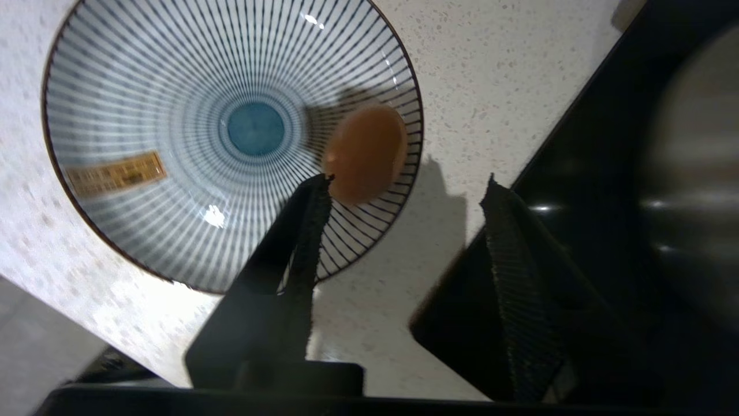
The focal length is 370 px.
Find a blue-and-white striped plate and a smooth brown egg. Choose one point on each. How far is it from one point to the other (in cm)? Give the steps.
Blue-and-white striped plate: at (219, 82), depth ≈ 20.9 cm
Smooth brown egg: at (368, 143), depth ≈ 17.0 cm
Difference in the image plane ≈ 9.3 cm
Depth difference = 20.9 - 17.0 = 3.9 cm
Total distance = √(difference in the image plane² + depth difference²) = √(9.3² + 3.9²) = 10.1 cm
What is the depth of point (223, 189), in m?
0.208
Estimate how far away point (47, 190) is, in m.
0.193
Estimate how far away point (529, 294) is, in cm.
8.6
